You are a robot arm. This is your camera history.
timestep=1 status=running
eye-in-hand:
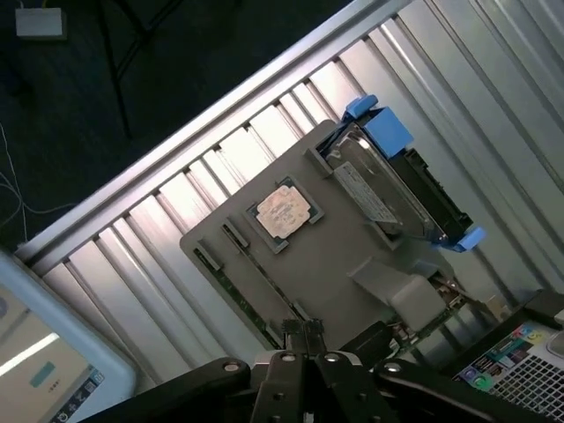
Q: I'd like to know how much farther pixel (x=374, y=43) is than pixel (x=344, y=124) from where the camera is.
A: approximately 13.4 centimetres
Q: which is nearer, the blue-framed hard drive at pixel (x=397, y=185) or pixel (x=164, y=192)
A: the blue-framed hard drive at pixel (x=397, y=185)
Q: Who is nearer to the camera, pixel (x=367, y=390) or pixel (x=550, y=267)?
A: pixel (x=367, y=390)
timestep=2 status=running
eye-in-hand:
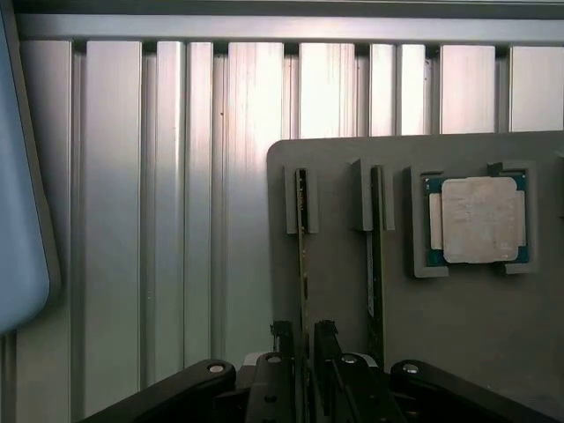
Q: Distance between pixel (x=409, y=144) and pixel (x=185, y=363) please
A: approximately 17.5 centimetres
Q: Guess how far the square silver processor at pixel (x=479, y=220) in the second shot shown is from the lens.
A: approximately 17.4 centimetres
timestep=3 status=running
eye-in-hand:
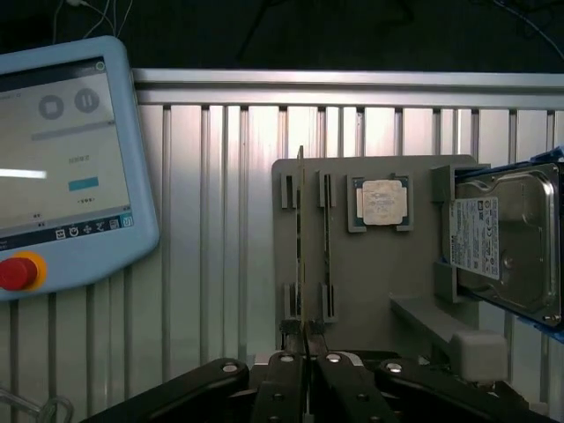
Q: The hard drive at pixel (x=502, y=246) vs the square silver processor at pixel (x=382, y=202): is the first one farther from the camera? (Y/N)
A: N
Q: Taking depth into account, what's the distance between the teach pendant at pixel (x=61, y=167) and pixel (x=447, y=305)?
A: approximately 40.2 centimetres
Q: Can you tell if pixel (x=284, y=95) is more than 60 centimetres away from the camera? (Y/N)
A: N
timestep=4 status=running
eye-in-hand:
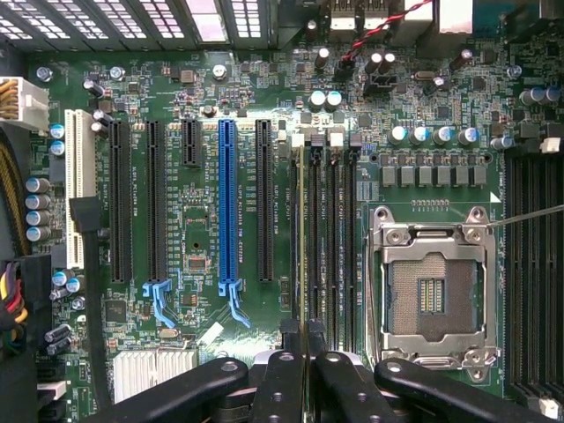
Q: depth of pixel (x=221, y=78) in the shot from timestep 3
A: approximately 35.7 centimetres
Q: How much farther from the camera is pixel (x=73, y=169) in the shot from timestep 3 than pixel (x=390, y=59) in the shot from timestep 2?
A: 13.0 centimetres
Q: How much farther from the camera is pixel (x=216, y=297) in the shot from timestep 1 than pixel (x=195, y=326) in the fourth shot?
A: 16.7 centimetres
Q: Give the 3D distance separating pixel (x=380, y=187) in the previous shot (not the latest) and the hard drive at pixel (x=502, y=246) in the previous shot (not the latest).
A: approximately 11.9 centimetres
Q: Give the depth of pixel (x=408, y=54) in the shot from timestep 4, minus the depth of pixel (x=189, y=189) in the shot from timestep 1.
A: -16.9 centimetres
